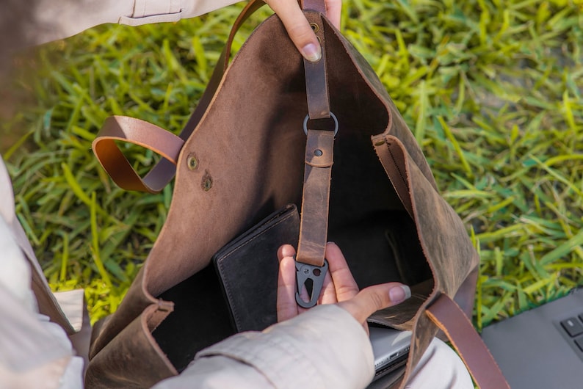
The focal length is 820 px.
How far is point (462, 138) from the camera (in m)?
0.952
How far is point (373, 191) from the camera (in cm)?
77.9
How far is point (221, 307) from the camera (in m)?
0.736
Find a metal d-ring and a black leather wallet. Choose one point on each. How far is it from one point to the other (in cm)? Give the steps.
Metal d-ring: at (330, 114), depth ≈ 71.4 cm
Black leather wallet: at (256, 268), depth ≈ 73.2 cm
Offset across the image ≈ 15.1 cm
Depth offset = 73.2 − 71.4 = 1.8 cm
Distance = √(offset across the image² + depth offset²) = √(15.1² + 1.8²) = 15.2 cm
